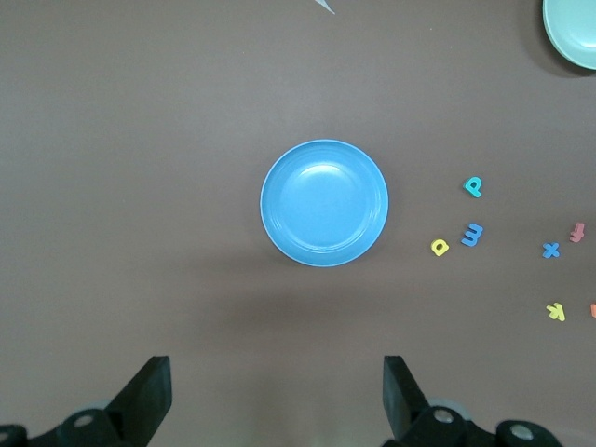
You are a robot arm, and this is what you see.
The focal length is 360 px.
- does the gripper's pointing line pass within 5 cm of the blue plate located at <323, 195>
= no
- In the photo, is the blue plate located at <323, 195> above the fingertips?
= yes
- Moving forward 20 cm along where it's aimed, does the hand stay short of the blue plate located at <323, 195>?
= yes
